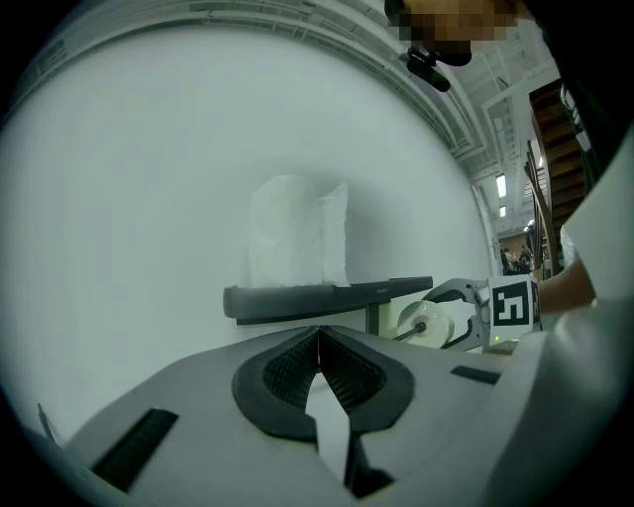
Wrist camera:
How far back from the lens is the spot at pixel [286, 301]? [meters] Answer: 0.103 meters
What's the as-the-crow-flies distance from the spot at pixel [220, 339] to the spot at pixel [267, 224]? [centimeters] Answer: 15.2 centimeters
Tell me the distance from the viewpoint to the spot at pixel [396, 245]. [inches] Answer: 12.7 inches
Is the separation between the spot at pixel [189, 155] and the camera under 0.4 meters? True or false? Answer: true
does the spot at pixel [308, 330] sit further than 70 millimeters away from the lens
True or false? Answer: true
